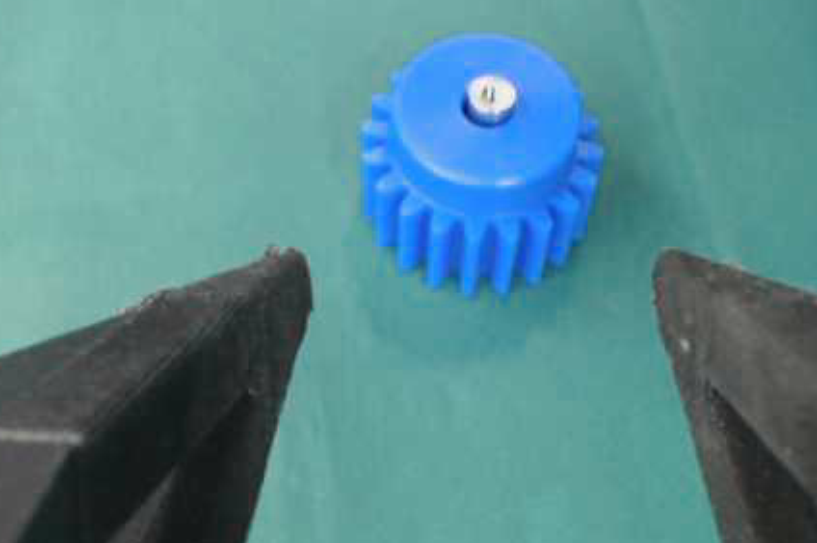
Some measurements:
check: width of the gear < 10 centimetres? (Y/N) -> Y
From the camera, how far is the gear, in cm? -> It's roughly 31.0 centimetres from the lens.
